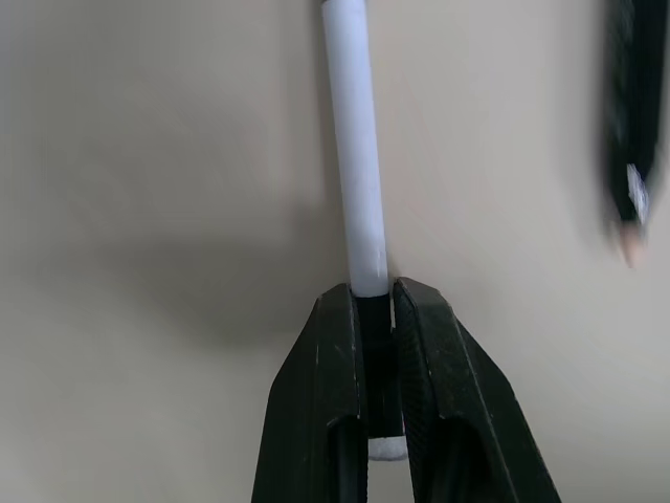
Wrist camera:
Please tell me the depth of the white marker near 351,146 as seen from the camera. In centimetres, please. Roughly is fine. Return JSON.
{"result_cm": 9}

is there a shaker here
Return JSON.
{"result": false}

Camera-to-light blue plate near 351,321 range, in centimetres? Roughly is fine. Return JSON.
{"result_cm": null}

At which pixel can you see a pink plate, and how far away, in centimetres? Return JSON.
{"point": null, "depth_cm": null}

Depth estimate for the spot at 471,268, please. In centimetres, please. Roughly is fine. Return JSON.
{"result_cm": 10}

